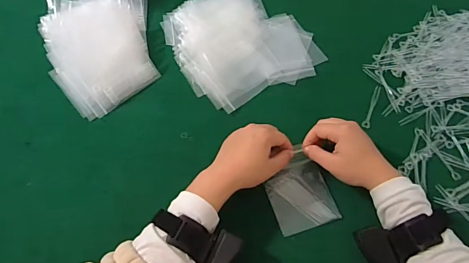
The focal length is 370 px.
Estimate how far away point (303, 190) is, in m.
0.481
